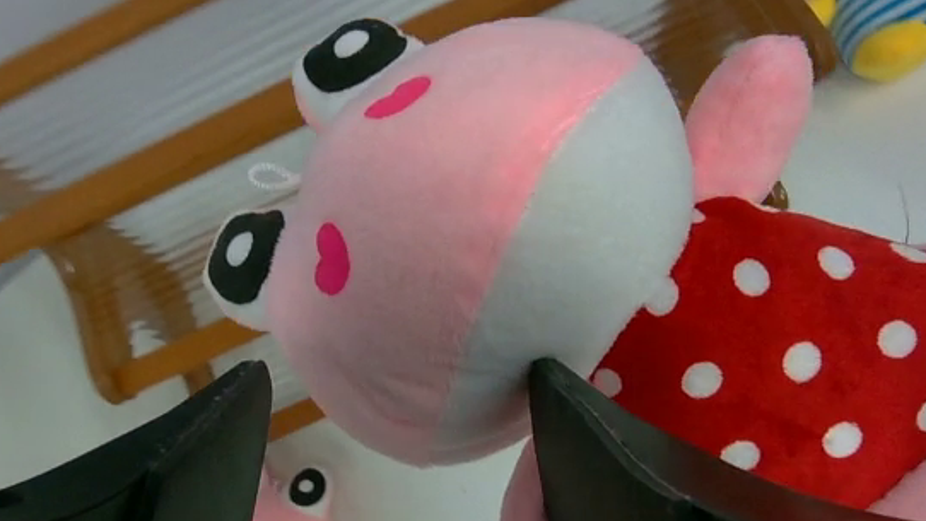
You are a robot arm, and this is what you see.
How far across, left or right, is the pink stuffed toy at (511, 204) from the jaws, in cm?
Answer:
Something like 2.1 cm right.
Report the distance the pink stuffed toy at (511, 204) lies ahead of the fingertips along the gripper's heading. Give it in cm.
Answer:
Roughly 1.3 cm ahead of the tips.
